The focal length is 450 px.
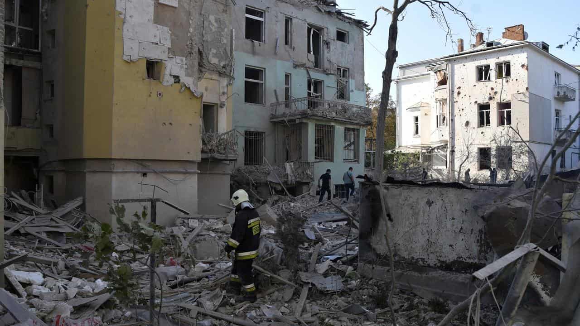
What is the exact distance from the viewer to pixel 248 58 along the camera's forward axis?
2559cm

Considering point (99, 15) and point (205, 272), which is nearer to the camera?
point (205, 272)

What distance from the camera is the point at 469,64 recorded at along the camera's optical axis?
1344 inches

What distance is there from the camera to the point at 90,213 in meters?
14.8

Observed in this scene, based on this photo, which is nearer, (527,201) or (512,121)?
(527,201)

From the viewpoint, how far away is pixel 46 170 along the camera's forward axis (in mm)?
16938

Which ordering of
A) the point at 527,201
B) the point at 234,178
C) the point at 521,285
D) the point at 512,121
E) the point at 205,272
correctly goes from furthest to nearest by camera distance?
the point at 512,121 → the point at 234,178 → the point at 205,272 → the point at 527,201 → the point at 521,285

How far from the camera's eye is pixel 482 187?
8.45 m

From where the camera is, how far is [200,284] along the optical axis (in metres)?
8.02

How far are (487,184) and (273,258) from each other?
4.25 m

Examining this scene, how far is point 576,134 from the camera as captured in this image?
3412mm

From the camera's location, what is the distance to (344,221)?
53.8 ft

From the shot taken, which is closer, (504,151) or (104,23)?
(104,23)

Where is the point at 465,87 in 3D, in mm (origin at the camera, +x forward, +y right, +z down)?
(34438, 13329, -5742)

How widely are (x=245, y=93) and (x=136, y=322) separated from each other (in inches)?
865

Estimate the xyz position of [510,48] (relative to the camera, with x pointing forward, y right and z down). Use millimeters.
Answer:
(32344, 15758, -8211)

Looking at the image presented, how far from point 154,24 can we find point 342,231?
9.64 m

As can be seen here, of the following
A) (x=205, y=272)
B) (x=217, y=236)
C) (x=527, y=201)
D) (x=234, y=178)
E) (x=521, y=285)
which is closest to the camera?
(x=521, y=285)

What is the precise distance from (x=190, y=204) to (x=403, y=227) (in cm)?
1100

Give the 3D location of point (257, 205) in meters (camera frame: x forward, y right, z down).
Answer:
(20.69, -1.48, 1.96)

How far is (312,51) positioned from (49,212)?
19767mm

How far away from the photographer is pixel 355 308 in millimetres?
6824

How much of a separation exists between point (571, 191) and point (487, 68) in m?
30.6
